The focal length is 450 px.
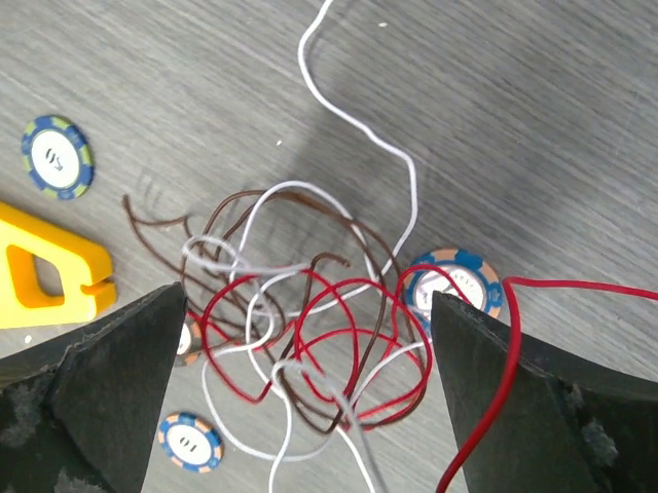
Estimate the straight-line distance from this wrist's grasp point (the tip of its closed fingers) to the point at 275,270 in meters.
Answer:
0.053

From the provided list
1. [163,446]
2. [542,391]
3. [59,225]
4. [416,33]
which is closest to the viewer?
[542,391]

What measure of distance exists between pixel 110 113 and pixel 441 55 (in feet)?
0.466

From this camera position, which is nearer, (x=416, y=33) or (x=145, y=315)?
(x=145, y=315)

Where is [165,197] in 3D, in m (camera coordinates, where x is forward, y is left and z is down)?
(0.202, 0.076, -0.022)

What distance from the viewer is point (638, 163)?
0.151 m

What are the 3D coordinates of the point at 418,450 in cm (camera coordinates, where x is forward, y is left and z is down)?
(21.4, -4.3, 9.8)

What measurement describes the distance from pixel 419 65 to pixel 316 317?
113 millimetres

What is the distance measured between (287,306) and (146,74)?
0.117 metres

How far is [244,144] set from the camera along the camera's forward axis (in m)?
0.183

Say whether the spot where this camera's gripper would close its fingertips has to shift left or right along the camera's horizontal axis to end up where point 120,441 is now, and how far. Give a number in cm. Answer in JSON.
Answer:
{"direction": "left", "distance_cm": 4.0}

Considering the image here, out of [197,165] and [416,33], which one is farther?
[197,165]

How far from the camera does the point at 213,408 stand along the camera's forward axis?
0.238 m

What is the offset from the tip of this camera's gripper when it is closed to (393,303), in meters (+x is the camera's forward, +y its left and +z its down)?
(0.038, -0.035, 0.007)

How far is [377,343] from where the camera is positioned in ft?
0.655

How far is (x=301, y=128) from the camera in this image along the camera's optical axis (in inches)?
6.90

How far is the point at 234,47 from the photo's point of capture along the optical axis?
0.561ft

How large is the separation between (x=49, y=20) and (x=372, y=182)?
15.6 cm

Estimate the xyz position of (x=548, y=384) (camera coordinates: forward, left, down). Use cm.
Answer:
(7.7, -3.7, 2.4)

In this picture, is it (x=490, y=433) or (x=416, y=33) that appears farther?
(x=416, y=33)

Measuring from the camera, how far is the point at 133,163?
0.656 ft

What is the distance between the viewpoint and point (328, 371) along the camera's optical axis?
0.211 meters

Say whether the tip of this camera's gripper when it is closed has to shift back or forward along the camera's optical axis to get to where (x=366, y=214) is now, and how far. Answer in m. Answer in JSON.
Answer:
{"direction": "forward", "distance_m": 0.031}

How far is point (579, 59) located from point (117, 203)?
19.7cm

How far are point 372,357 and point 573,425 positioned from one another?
136 millimetres

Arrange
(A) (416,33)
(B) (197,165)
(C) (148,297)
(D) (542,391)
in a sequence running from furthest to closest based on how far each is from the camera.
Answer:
(B) (197,165)
(A) (416,33)
(C) (148,297)
(D) (542,391)

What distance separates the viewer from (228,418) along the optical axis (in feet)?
0.782
